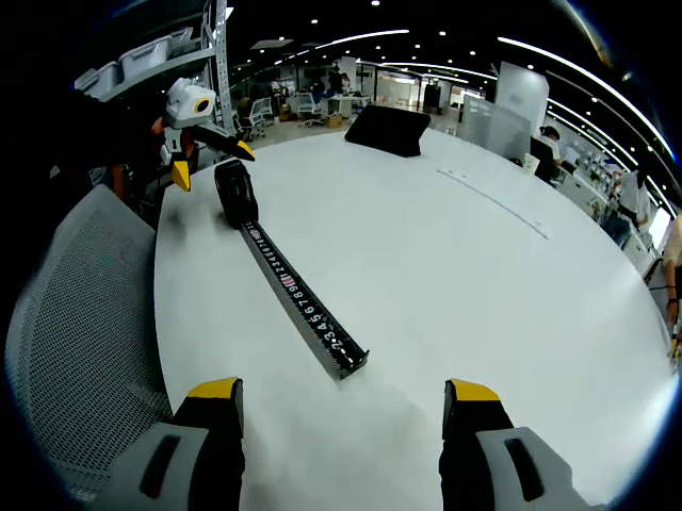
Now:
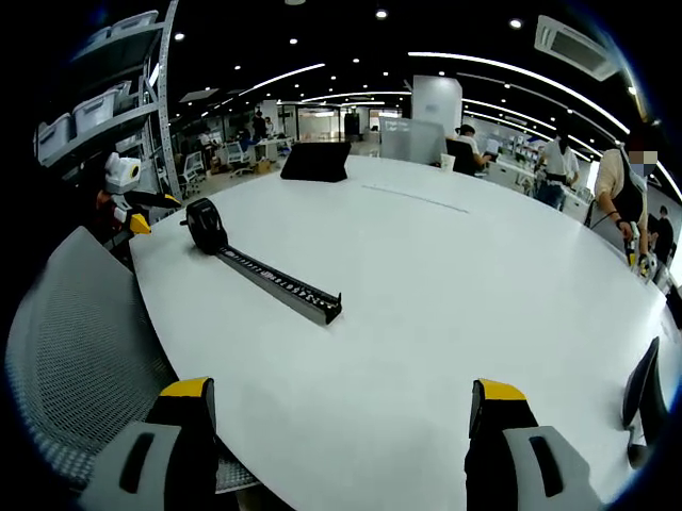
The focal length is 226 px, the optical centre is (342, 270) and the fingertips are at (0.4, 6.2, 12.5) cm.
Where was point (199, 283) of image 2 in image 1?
[217, 265]
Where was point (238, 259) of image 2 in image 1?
[261, 245]
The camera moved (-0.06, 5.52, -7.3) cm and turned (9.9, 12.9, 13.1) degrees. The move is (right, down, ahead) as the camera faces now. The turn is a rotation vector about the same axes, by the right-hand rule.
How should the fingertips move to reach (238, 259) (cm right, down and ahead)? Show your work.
Same point in image 1: (261, 245)
Lens distortion: small
Without the rotation = (261, 245) rotated by (-9.9, -12.9, -13.1) degrees = (198, 311)
Parallax in y = 311 − 259 = 52 px
Pixels from centre = 311 − 270 = 41 px
Depth = (focal length × move down − pixels from centre × move ahead) ÷ parallax = (226 × 5.52 − 41 × (-7.3)) ÷ 52 = (1247.52 − (-299.3)) ÷ 52 = 1546.82 ÷ 52 = 29.7 cm
Right of the camera ≈ -14.8 cm
Down from the camera ≈ -1.6 cm
Offset = (right, down, depth) − fingertips = (-14.8, -1.6, 29.7) − (0.4, 6.2, 12.5) = (-15.2, -7.8, 17.2) cm
Would the fingertips close on that exact spot? no
